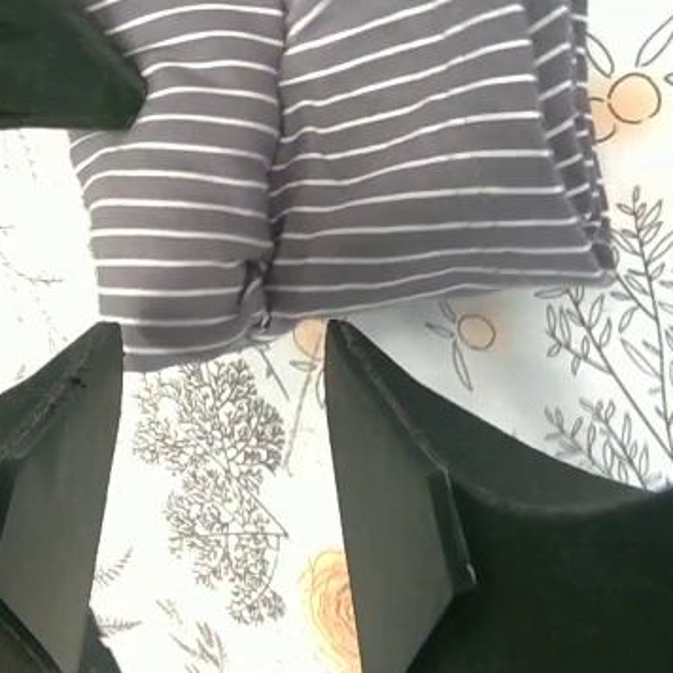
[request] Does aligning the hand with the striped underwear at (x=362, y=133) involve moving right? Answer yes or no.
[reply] Yes
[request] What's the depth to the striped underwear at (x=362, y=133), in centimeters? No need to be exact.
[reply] Roughly 15 centimetres
